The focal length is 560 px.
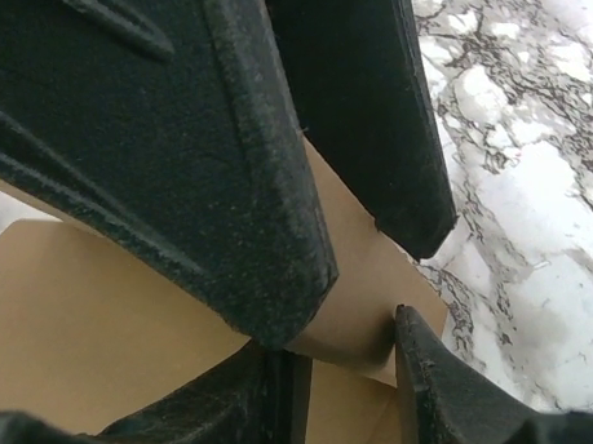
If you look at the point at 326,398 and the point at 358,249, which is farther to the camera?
the point at 326,398

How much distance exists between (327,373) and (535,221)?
0.339 ft

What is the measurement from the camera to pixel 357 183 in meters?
0.128

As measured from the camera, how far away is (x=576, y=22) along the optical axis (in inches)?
10.72

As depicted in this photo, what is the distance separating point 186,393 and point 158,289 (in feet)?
0.548

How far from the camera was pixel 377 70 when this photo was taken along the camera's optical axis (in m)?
0.122

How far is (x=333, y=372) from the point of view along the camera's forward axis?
20.3 cm

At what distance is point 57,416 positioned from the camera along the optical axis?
0.231m

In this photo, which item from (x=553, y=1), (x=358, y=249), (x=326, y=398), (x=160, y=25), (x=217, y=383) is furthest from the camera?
(x=553, y=1)

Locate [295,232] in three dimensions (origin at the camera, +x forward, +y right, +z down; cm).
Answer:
(6.6, 0.0, 0.1)

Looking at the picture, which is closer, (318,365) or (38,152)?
(38,152)

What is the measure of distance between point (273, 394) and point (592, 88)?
0.225 m

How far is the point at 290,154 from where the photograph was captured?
0.216ft

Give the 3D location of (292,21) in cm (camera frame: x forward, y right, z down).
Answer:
(13.1, 0.0, -4.6)

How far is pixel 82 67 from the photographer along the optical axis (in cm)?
7.2

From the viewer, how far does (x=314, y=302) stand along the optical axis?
2.68 inches

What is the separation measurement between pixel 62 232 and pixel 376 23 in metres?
0.217

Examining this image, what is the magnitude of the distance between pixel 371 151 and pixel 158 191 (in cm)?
6.4

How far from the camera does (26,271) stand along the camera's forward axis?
0.923 feet

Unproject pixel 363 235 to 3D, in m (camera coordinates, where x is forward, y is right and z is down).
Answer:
(0.126, 0.016, 0.003)

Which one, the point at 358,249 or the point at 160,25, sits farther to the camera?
the point at 358,249

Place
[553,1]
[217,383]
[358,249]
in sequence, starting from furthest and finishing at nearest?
[553,1]
[358,249]
[217,383]
